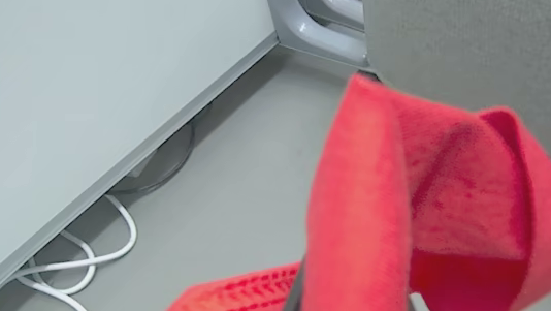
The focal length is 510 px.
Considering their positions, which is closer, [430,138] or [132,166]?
[430,138]

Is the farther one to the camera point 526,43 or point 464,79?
point 464,79

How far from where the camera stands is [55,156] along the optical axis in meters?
0.567

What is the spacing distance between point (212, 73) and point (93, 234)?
0.824ft

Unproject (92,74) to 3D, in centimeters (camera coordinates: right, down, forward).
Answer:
(-18.6, -8.1, 56.6)

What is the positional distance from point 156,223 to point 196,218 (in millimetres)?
52

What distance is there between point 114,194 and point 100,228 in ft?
0.163

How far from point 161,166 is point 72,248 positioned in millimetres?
150

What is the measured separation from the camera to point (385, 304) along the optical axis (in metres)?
0.063

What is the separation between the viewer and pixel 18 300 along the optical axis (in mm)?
626

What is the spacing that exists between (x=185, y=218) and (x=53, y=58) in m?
0.231

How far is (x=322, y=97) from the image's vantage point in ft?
2.459

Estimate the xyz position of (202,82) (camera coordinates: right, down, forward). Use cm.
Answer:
(-9.0, -9.1, 67.8)

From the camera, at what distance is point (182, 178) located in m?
0.705

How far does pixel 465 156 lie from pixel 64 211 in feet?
1.905

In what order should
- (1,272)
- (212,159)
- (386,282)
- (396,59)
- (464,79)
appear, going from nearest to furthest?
(386,282)
(464,79)
(396,59)
(1,272)
(212,159)

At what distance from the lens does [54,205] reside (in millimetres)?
583

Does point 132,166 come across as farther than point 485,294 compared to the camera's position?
Yes

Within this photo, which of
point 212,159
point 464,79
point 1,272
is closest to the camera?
point 464,79

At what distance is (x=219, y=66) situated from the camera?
27.13 inches

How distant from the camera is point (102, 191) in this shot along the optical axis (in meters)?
0.624

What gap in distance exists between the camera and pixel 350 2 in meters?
0.770

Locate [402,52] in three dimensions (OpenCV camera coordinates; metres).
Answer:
(0.125, -0.102, 0.498)
